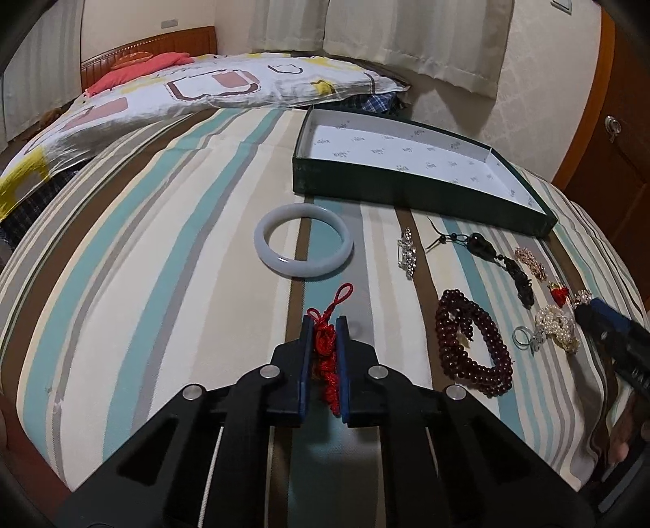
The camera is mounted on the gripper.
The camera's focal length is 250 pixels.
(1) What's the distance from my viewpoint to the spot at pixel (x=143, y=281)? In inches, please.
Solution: 5.4
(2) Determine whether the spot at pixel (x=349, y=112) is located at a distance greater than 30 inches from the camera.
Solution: No
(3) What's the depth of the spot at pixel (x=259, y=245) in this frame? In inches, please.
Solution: 6.4
